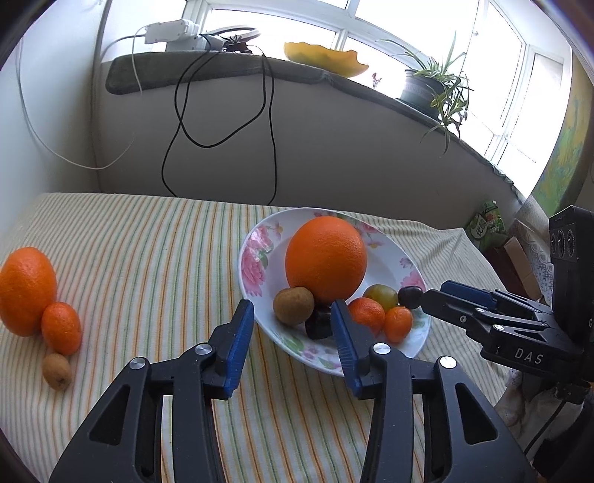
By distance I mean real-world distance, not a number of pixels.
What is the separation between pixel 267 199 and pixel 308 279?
37.2 centimetres

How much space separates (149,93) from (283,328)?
437mm

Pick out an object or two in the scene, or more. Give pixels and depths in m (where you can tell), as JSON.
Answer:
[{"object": "potted plant", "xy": [426, 89], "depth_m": 0.369}, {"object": "yellow-green fruit", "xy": [380, 295], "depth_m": 0.178}, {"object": "flowered plate", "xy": [250, 260], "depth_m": 0.173}, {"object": "tangerine", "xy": [61, 327]}, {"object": "small brown fruit", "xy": [56, 371]}, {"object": "striped cloth", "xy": [155, 260], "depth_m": 0.178}]

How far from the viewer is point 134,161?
0.360 meters

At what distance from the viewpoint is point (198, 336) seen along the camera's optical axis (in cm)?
14.5

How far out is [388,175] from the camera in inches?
19.71

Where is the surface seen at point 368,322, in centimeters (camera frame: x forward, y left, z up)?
(14.7, -5.3, -5.3)

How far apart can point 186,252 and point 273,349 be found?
117 mm

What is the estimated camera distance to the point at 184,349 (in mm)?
134

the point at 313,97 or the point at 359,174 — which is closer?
the point at 313,97

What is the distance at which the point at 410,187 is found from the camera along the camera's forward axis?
0.533 metres

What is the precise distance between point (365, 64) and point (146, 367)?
1.762 feet

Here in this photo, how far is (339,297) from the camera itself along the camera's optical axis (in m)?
0.158

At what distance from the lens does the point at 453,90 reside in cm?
33.3

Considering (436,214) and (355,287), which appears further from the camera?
(436,214)

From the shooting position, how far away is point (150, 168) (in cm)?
38.2

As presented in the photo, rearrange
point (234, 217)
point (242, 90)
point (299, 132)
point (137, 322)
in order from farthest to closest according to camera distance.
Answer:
1. point (299, 132)
2. point (242, 90)
3. point (234, 217)
4. point (137, 322)

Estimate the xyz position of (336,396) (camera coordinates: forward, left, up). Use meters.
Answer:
(0.135, -0.031, -0.106)
